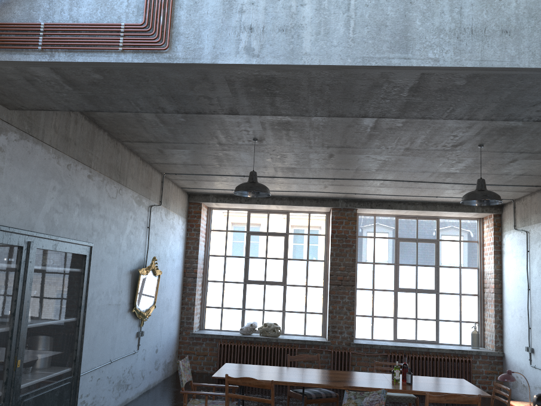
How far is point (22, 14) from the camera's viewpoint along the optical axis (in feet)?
12.1

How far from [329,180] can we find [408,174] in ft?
4.75

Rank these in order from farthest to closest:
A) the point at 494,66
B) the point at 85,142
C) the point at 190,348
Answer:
the point at 190,348, the point at 85,142, the point at 494,66

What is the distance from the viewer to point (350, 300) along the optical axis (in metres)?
11.4

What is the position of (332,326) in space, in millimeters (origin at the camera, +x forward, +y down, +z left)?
(11341, 2636, -1333)

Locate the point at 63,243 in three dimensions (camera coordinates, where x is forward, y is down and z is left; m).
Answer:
(4.67, 0.36, 1.84)

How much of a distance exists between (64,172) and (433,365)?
8.43 meters

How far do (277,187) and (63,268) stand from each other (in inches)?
247

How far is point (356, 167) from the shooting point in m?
8.53

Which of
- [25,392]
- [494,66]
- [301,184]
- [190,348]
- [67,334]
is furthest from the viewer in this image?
[190,348]

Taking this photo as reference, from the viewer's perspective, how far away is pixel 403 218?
1234cm

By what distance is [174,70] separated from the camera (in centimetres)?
368

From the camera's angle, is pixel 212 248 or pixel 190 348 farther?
pixel 212 248

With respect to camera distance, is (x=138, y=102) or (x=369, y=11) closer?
(x=369, y=11)

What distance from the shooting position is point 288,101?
4.22m

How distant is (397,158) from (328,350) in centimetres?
504

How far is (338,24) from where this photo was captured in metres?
3.52

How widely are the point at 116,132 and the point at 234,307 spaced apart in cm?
630

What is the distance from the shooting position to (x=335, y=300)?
450 inches

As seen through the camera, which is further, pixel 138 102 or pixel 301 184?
pixel 301 184

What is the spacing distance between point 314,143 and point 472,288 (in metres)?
6.79

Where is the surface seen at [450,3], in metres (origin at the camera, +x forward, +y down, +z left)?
(3.49, -1.30, -1.18)

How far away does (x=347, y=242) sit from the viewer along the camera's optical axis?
1159 centimetres
